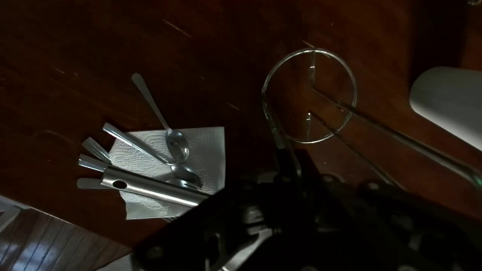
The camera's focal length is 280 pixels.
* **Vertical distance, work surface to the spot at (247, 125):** 0 centimeters
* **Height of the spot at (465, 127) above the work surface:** 11 centimeters
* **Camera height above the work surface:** 38 centimeters
